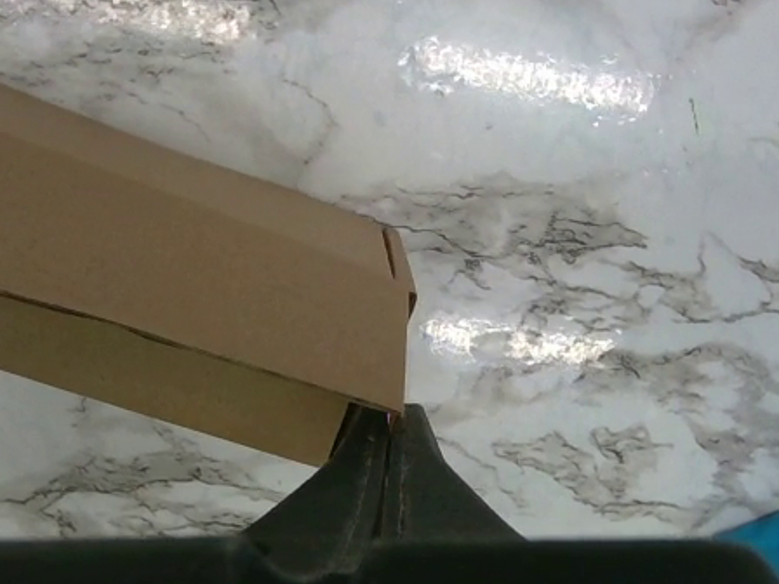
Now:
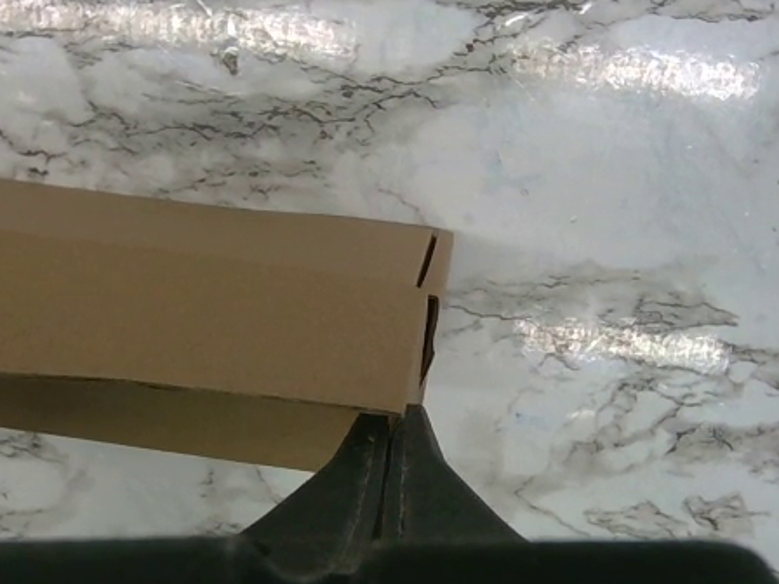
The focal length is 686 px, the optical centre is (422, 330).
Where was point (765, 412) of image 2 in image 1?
[671, 340]
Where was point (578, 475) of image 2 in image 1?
[486, 403]
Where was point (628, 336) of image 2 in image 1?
[540, 254]
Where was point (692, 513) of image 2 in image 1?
[599, 445]
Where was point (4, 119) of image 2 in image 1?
out of view
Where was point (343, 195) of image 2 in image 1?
[244, 83]
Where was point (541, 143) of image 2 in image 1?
[458, 41]
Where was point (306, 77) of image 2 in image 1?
out of view
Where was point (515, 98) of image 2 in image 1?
out of view
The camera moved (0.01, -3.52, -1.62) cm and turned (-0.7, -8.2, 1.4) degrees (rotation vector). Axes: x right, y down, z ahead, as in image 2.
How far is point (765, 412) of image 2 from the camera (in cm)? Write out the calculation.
Match in image 1: (671, 340)
Lens distortion: small
Without the rotation = (671, 340) rotated by (0.7, 8.2, -1.4) degrees = (789, 324)
Disparity in y = 324 - 412 = -88 px
Pixels from centre = 324 - 330 = -6 px
Depth = (focal length * move down - pixels from centre * move ahead) / disparity = (686 * (-3.52) - (-6) * (-1.62)) / (-88) = (-2414.72 - 9.72) / (-88) = -2424.44 / (-88) = 27.6 cm
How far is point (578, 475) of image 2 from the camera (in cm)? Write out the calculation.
Match in image 1: (486, 403)
Lens distortion: small
Without the rotation = (486, 403) rotated by (0.7, 8.2, -1.4) degrees = (589, 393)
Disparity in y = 393 - 475 = -82 px
Pixels from centre = 393 - 330 = 63 px
Depth = (focal length * move down - pixels from centre * move ahead) / disparity = (686 * (-3.52) - 63 * (-1.62)) / (-82) = (-2414.72 - (-102.06)) / (-82) = -2312.66 / (-82) = 28.2 cm
